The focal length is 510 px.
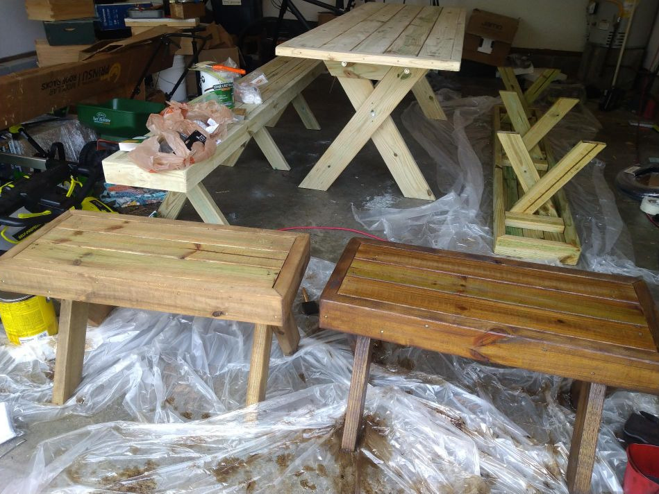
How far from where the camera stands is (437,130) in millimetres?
4155

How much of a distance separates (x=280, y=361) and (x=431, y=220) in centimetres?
138

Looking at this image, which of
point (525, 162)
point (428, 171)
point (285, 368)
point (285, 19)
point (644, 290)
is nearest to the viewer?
point (644, 290)

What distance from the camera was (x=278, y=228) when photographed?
2733 millimetres

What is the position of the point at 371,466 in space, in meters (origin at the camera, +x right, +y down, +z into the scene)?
(0.12, 0.63, 1.46)

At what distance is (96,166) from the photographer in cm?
265

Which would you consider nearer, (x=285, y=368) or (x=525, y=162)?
(x=285, y=368)

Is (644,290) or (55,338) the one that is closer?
(644,290)

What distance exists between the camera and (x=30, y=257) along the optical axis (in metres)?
1.50

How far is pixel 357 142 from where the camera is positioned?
2979 mm

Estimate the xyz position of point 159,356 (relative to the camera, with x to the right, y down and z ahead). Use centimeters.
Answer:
(-61, 39, 181)

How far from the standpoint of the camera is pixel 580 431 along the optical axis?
137 centimetres

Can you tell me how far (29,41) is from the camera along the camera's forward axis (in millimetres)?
4413

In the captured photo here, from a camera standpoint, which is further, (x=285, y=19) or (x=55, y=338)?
(x=285, y=19)

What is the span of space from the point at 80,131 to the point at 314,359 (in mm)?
2558

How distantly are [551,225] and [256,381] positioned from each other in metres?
1.83

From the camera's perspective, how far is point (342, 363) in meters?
1.79

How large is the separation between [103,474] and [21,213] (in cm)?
133

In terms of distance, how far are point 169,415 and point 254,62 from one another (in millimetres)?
5254

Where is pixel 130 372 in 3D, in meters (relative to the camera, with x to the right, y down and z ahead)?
(-0.68, 0.43, 1.74)

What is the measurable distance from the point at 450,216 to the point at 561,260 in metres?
0.64

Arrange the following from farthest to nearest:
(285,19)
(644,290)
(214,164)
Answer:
(285,19) → (214,164) → (644,290)

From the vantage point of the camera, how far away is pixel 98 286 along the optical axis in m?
1.44
